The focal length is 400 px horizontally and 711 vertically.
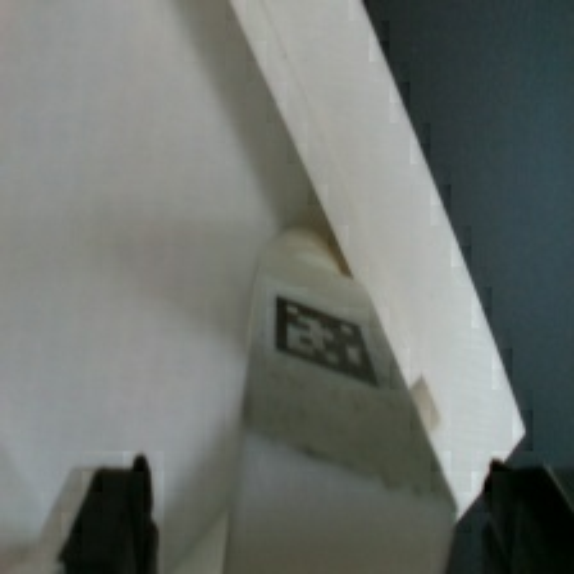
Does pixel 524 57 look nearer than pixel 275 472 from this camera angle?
No

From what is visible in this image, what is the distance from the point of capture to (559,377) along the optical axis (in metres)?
0.150

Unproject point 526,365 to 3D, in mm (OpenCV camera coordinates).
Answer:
(87, 17, 149)

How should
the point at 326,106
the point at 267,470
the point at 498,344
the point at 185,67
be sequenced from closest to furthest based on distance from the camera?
1. the point at 267,470
2. the point at 326,106
3. the point at 185,67
4. the point at 498,344

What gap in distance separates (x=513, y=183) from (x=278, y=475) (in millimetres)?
117

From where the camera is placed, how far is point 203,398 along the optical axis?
0.469 feet

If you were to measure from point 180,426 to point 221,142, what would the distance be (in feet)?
0.192

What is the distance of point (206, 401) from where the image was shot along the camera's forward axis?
143 millimetres

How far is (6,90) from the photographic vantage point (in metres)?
0.129

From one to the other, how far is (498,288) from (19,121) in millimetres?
165

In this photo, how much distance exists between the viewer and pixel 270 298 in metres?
0.086

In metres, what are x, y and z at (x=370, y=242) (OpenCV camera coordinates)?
(0.022, -0.006, 0.112)

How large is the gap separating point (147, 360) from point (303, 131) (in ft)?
0.242

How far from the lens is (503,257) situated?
14.3 centimetres

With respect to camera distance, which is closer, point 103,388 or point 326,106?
point 326,106

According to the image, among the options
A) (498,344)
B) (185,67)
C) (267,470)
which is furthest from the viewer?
(498,344)

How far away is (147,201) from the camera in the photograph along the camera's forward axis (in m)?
0.134

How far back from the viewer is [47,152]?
0.132 metres

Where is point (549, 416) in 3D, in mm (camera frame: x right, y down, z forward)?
(97, 28, 153)

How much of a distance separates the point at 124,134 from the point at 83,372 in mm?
50

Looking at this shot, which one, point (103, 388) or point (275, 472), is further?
point (103, 388)

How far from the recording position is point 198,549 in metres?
0.151

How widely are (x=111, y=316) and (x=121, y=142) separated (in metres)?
0.034
